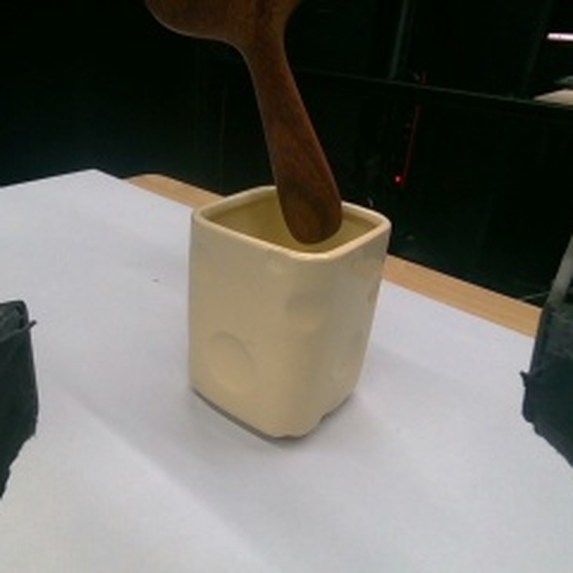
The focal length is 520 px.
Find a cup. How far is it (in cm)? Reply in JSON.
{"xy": [280, 292], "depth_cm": 22.6}
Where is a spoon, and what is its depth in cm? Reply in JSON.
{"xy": [313, 201], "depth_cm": 25.5}
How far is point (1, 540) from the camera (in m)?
0.214
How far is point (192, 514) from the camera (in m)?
0.230
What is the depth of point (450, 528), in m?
0.230
